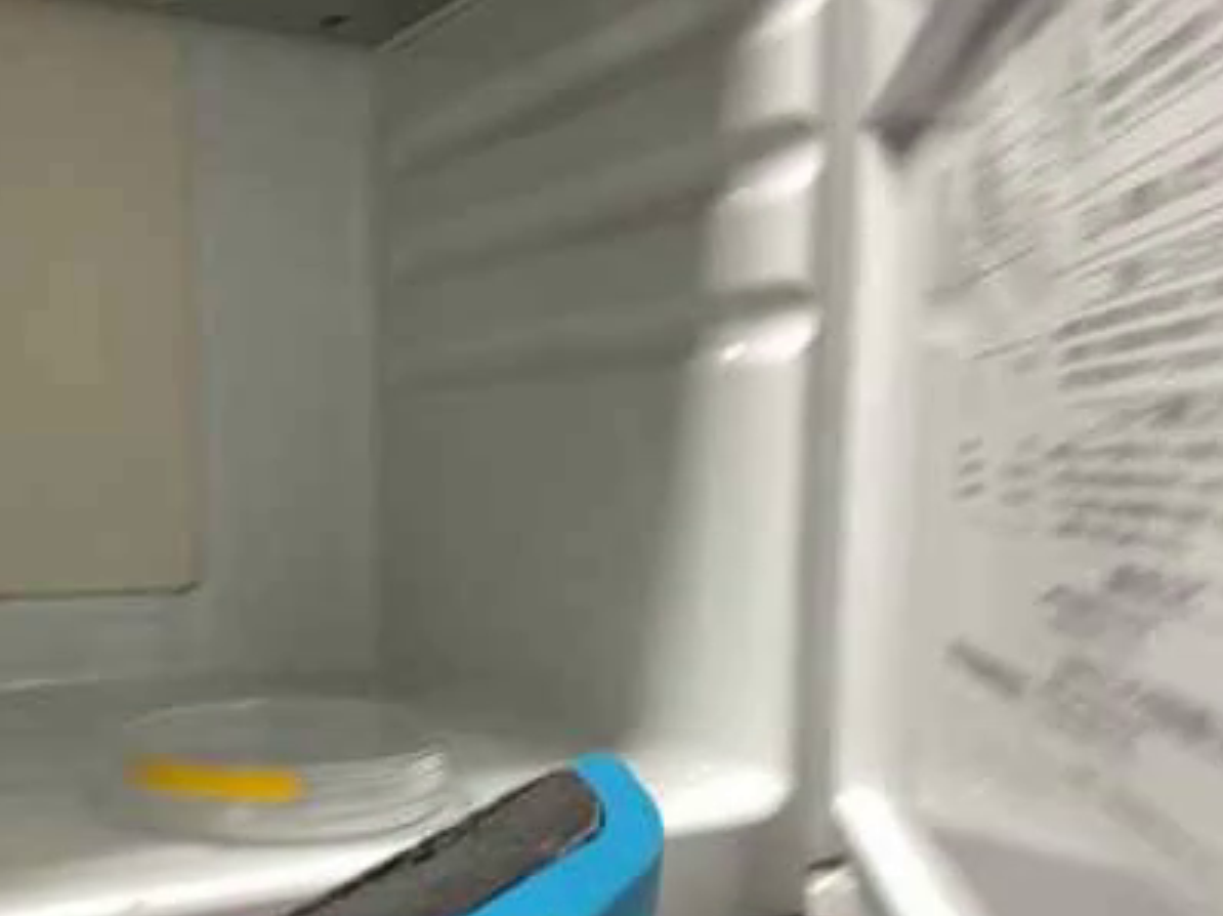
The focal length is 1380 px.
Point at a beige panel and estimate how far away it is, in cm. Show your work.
Position in the image: (59, 293)
Endpoints: (55, 5), (67, 598)
Span in pixels = √((67 - 55)² + (598 - 5)²) = 593 px
Real span ≈ 22.0 cm
Distance = focal length · real span / span in pixels = 1380 · 22.0 / 593 = 51.2 cm
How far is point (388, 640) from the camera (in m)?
0.590
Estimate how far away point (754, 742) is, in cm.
39.7
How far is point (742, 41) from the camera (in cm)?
38.2
